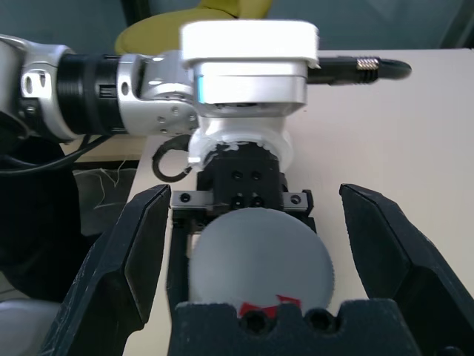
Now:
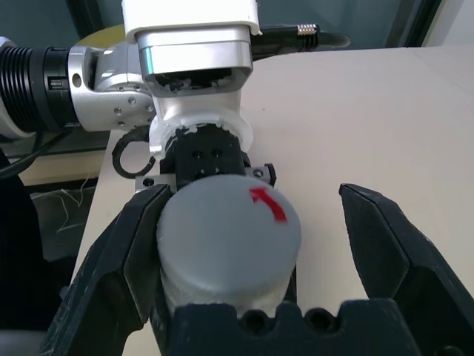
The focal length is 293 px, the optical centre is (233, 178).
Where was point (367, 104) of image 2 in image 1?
[417, 114]
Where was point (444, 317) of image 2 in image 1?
on the gripper
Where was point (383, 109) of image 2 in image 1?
[435, 120]
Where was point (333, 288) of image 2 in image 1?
hidden
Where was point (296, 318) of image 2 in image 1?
on the gripper
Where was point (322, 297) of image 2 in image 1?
hidden
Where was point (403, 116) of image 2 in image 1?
[457, 129]
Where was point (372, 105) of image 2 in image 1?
[422, 115]
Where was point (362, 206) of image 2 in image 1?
on the gripper
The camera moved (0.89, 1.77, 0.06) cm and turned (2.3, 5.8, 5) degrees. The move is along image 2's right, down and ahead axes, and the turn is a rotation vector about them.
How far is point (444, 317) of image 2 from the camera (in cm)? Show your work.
Match in image 1: it moves with the camera, so can't triangulate
Depth ≈ 7.0 cm
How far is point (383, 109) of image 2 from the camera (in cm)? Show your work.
Match in image 1: (435, 120)
Lens distortion: small
With the camera's turn undone = (435, 120) rotated by (-2.3, -5.8, -5) degrees = (388, 120)
Disparity in y = 120 - 109 = 11 px
Pixels from centre = 120 - 178 = -58 px
Depth = (focal length × move down - pixels from centre × move ahead) / disparity = (293 × 1.77 - (-58) × 0.06) / 11 = (518.61 - (-3.48)) / 11 = 522.09 / 11 = 47.5 cm
